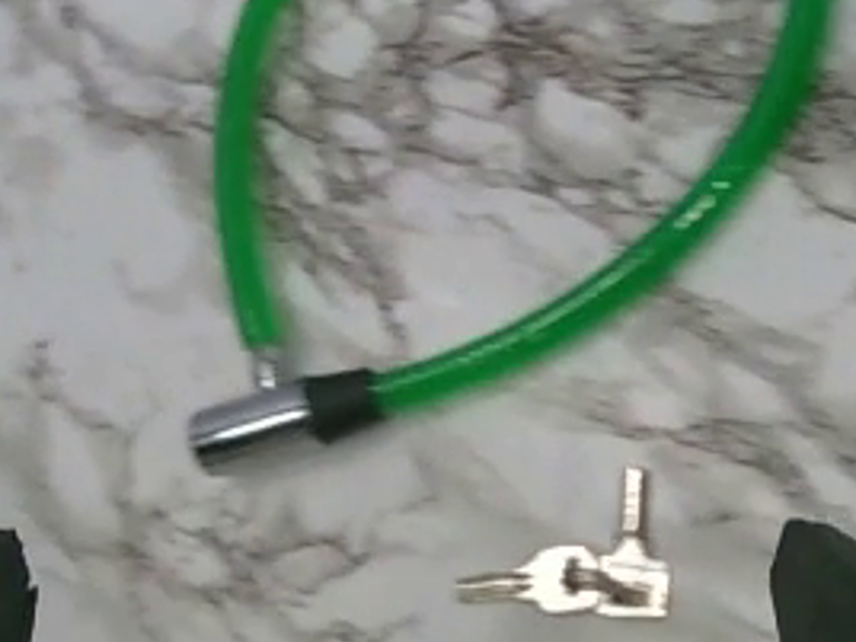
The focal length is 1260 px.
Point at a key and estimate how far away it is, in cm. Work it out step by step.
Pixel: (554, 579)
Opposite edges: (461, 579), (589, 579)
Span in pixels = 589 - 461 = 128 px
Physical span ≈ 3.7 cm
Distance = focal length × physical span / span in pixels = 1260 × 3.7 / 128 = 36.4 cm
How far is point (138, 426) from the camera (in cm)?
41.0
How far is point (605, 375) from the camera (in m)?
0.357
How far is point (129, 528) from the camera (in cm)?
40.3
